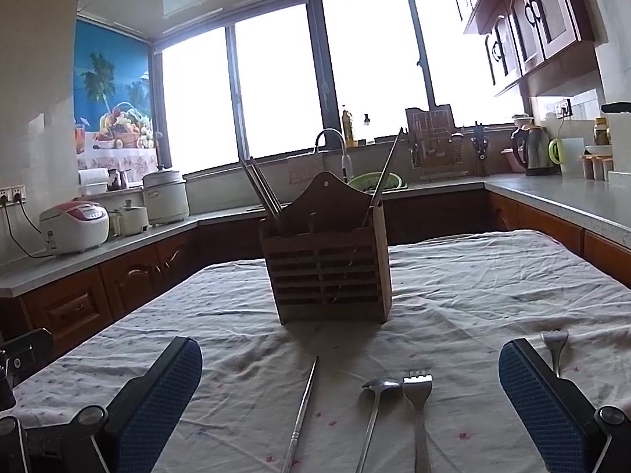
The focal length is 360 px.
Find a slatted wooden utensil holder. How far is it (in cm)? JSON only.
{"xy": [326, 260], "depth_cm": 42.5}
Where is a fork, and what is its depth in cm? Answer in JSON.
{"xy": [416, 383], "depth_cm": 26.4}
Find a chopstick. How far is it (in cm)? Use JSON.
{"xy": [297, 430], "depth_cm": 24.2}
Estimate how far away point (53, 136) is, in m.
1.32
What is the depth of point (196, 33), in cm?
227.5
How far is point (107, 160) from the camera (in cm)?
188.4
